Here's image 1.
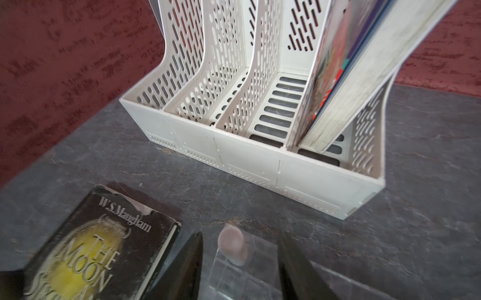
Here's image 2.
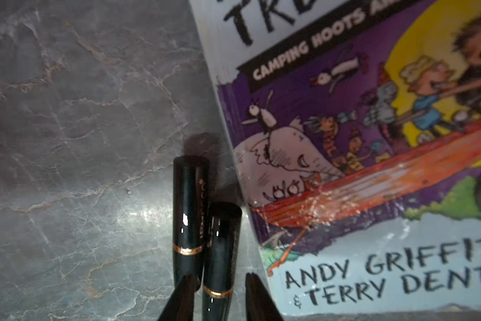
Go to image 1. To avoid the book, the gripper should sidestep right.
